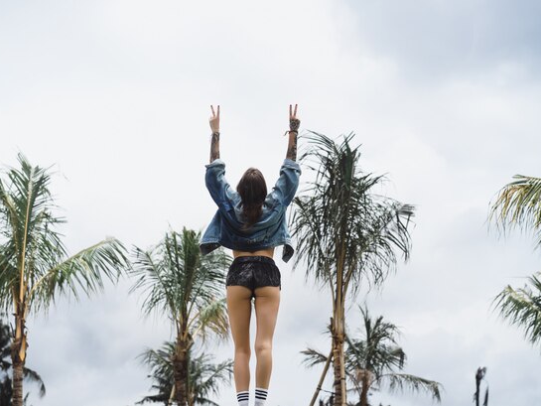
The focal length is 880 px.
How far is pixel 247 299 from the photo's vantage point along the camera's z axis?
17.2ft

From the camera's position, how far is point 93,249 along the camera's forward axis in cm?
1500

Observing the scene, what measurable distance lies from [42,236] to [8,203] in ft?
2.61

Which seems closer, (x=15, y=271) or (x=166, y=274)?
(x=15, y=271)

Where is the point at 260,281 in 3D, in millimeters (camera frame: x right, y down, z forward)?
(-59, 464, 5191)

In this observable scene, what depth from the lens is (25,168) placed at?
1508cm

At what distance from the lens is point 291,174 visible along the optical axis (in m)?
5.61

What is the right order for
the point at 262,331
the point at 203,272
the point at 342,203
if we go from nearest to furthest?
the point at 262,331 < the point at 342,203 < the point at 203,272

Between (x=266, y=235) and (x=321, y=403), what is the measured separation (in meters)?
19.1

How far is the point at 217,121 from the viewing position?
576 cm

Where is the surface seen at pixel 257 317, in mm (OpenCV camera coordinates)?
(-77, 681, 5238)

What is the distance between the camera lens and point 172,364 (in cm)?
1886

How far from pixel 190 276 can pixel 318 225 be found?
613 centimetres

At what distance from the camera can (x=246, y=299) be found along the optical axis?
5237 mm

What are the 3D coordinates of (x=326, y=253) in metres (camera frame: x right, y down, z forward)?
(0.84, 0.76, 13.25)

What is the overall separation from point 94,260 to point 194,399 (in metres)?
14.7

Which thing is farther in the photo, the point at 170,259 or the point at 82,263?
the point at 170,259

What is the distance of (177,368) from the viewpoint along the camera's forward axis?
17.8 m

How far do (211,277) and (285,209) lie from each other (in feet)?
43.6

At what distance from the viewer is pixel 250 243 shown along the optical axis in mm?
5307

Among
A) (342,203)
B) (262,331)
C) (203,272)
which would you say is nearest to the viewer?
(262,331)

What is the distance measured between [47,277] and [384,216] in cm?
571

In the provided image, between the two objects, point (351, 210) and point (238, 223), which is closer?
point (238, 223)
